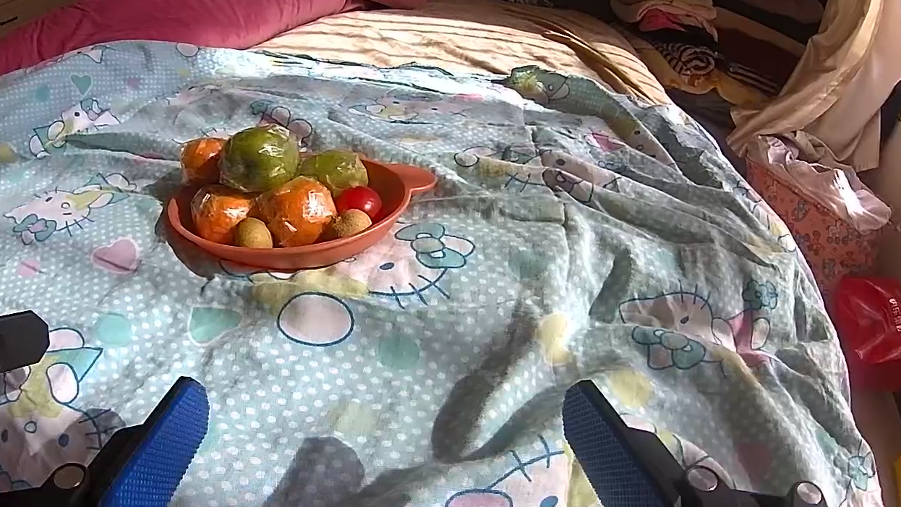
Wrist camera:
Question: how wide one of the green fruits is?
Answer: 4.5 cm.

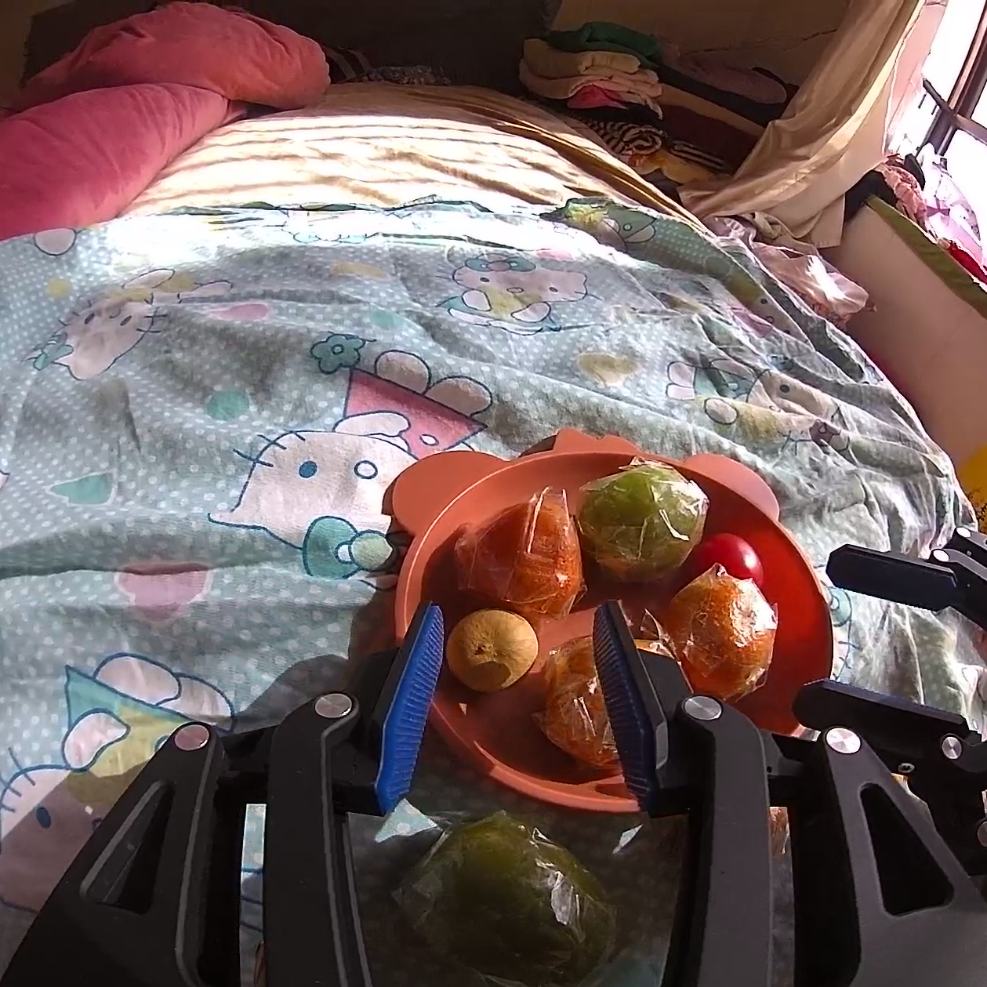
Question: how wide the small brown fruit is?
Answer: 2.7 cm.

